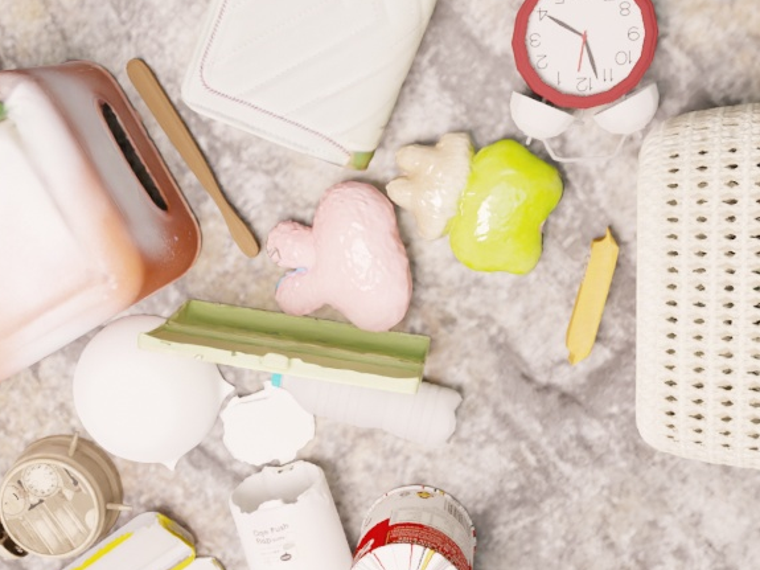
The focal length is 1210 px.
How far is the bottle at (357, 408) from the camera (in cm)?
87.9
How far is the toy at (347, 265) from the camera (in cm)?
85.9
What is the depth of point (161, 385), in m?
0.88
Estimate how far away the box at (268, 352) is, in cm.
83.4
